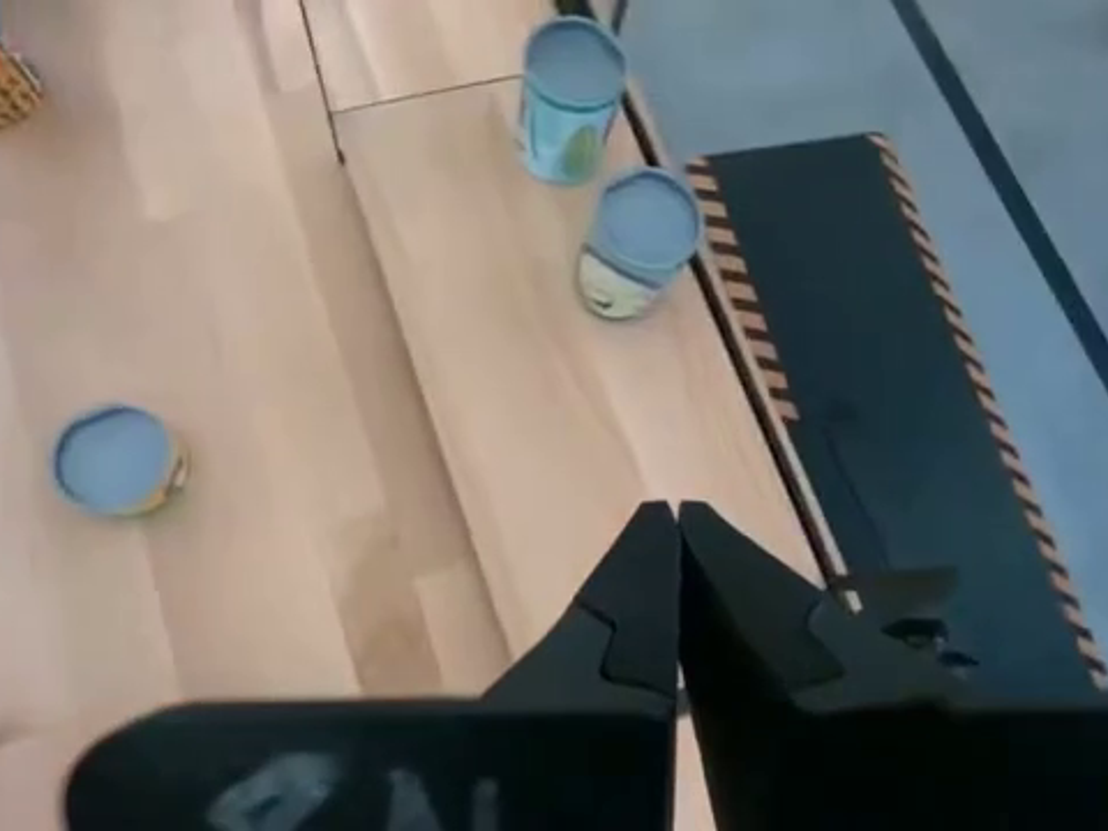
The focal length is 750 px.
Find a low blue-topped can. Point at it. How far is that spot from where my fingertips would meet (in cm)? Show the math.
Where the fingertips would meet: pixel (673, 538), depth: about 10.9 cm
Low blue-topped can: pixel (573, 54), depth: about 45.0 cm
Forward = object depth - fingertip depth = 45.0 - 10.9 = 34.1 cm
Right of the fingertips: about -2.7 cm
Down from the fingertips: about -23.4 cm
Distance = sqrt(forward^2 + right^2 + down^2) = sqrt(34.1^2 + (-2.7)^2 + (-23.4)^2) = 41.4 cm
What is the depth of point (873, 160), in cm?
168.5
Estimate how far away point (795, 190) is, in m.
1.618
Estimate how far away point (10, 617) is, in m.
0.424
